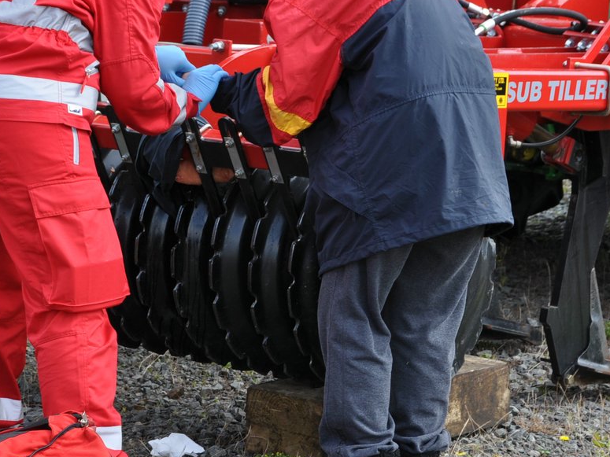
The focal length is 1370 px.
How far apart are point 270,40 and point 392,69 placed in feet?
3.78

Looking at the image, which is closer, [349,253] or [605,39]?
[349,253]

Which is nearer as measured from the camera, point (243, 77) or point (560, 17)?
point (243, 77)

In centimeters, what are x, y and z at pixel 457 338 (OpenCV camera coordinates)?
(38, 27, 347)

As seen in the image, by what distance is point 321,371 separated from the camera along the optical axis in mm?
3438

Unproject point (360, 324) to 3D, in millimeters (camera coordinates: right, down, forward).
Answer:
(122, 212, 3067)

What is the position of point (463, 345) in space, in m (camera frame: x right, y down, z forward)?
(0.39, 0.29, 3.48)

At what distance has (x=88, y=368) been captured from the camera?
2.93 meters

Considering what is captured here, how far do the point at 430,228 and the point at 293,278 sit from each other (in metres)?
0.48

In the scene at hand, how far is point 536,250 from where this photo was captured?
5.93m

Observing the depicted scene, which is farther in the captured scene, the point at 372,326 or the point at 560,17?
the point at 560,17

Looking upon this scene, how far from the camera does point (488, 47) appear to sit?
412 centimetres

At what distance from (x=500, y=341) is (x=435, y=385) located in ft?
4.77

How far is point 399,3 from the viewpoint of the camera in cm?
297

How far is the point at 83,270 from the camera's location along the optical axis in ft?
9.46

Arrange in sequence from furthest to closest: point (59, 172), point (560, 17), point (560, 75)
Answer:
point (560, 17)
point (560, 75)
point (59, 172)

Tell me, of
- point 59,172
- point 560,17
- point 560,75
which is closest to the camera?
point 59,172

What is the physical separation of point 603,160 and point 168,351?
4.65ft

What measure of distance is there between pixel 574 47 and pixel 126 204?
4.79ft

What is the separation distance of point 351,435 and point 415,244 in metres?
0.45

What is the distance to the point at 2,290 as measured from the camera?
10.2 ft

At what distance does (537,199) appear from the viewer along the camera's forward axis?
5.57m

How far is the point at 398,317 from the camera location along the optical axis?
315 centimetres
